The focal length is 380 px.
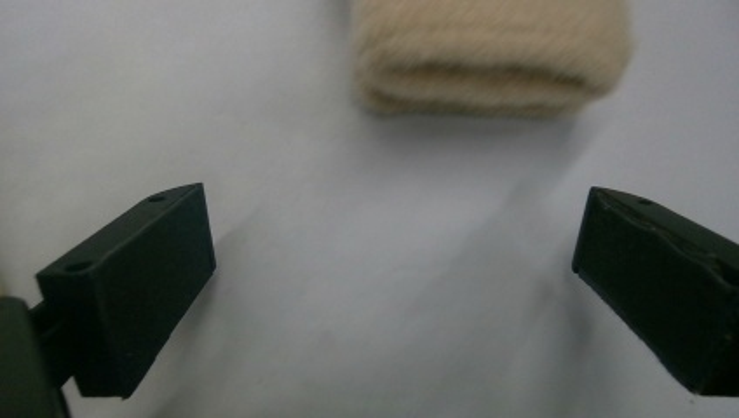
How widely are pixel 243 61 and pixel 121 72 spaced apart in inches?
1.58

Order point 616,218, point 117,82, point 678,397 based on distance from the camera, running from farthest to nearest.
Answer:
1. point 117,82
2. point 678,397
3. point 616,218

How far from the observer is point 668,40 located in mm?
146

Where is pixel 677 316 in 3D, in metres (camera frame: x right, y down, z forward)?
(0.051, 0.018, 0.062)

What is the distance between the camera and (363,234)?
4.27 inches

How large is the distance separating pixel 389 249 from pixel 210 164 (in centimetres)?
6.0

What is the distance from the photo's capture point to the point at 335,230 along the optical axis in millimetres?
108

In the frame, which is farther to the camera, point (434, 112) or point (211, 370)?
point (434, 112)

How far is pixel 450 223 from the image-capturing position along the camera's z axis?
11.2cm

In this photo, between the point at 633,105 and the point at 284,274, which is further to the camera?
the point at 633,105

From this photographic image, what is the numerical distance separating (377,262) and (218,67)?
0.284 ft

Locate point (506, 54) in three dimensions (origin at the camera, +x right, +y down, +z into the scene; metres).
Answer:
(0.034, -0.038, 0.093)

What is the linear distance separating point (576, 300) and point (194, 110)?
12.9 cm

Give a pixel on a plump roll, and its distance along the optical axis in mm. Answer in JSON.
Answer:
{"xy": [494, 54], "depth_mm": 93}

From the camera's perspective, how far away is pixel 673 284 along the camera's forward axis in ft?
0.205

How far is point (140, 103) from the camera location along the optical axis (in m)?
0.121

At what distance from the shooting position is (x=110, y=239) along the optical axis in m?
0.063

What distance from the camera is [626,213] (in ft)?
0.239
